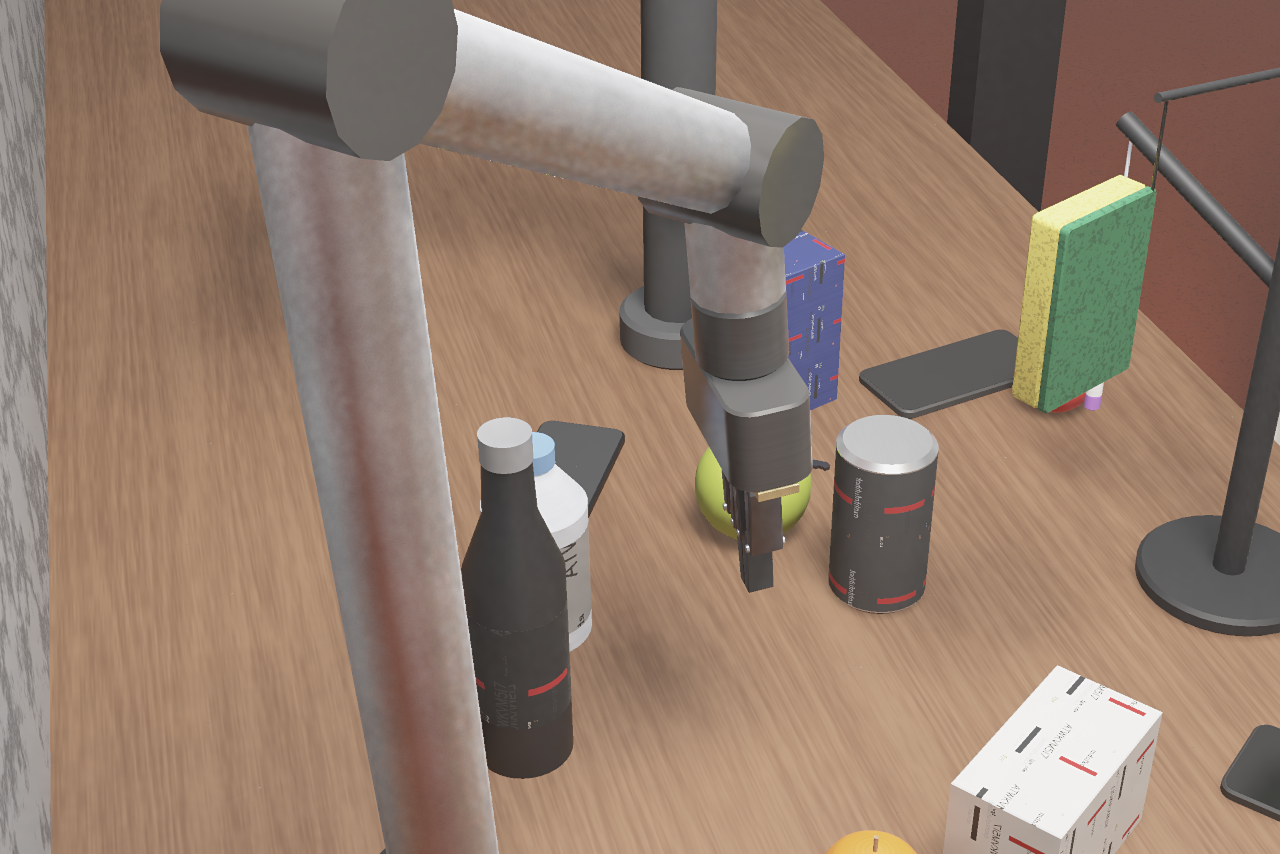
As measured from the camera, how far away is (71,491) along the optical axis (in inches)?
52.76

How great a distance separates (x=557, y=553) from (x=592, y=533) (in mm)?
264

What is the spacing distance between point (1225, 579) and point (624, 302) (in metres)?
0.538

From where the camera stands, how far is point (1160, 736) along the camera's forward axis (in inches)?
43.63

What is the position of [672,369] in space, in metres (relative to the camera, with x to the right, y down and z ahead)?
(0.027, -0.047, 1.471)

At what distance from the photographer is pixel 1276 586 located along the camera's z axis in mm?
1207

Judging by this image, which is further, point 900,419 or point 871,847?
point 900,419

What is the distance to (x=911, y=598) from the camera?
1.206 meters

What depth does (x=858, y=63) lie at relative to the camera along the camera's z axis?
201.0 cm

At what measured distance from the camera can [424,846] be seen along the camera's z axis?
0.783m

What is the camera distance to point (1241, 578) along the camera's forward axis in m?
1.214

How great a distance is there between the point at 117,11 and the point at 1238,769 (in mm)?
1641

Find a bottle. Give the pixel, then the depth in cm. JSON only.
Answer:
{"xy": [517, 613], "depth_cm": 101.4}

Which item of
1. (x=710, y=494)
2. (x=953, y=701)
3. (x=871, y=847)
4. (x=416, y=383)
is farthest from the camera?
(x=710, y=494)

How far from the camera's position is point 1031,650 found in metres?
1.177

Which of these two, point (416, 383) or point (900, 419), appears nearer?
point (416, 383)

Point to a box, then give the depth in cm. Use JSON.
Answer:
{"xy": [1057, 774], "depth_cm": 96.4}

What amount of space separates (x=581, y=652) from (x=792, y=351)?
322 mm

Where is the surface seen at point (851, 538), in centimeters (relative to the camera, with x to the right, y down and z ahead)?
(13.9, 7.3, 118.1)
